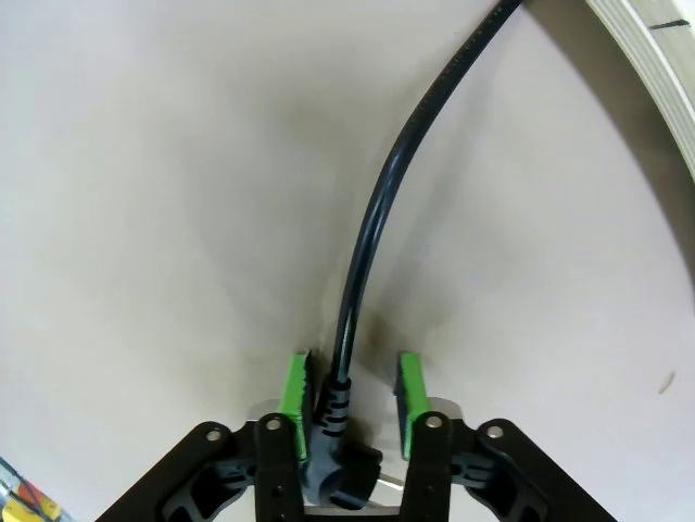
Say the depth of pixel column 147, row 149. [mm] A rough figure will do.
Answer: 126 millimetres
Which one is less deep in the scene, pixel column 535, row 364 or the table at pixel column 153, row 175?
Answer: The table at pixel column 153, row 175
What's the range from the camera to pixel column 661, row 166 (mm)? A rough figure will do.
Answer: 132 millimetres
